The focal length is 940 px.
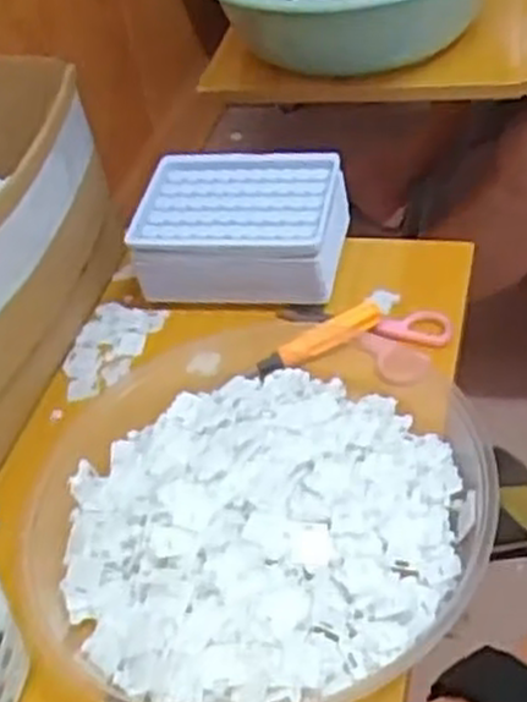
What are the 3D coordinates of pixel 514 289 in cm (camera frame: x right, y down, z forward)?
(30.8, -7.5, 113.2)

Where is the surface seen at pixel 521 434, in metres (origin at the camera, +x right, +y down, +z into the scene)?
(0.309, 0.101, 1.118)

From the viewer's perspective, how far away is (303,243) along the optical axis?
0.597 m

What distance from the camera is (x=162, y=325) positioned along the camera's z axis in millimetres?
643

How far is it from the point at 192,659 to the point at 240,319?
25.5cm

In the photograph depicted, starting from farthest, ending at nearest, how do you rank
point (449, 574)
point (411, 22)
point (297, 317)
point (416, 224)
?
1. point (416, 224)
2. point (411, 22)
3. point (297, 317)
4. point (449, 574)

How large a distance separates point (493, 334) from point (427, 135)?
14.06 inches

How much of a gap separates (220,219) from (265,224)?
1.22 inches

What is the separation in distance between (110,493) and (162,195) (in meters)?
0.226

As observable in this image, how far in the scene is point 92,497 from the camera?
534 millimetres

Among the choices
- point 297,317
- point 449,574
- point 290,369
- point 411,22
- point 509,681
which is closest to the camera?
point 509,681

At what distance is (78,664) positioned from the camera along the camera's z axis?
462mm

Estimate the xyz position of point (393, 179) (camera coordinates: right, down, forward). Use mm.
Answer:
(201, -267, 1436)

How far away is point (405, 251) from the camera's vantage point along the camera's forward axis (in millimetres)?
670

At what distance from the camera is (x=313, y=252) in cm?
59.5

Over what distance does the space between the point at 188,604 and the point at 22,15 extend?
0.848m

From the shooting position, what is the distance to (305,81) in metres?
0.849

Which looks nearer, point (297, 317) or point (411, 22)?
point (297, 317)

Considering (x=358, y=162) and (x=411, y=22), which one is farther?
(x=358, y=162)

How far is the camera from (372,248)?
2.214ft

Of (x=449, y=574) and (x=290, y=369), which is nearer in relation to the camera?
(x=449, y=574)

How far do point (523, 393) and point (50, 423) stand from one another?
0.730 meters

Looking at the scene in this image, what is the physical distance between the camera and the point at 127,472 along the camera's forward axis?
0.536 m
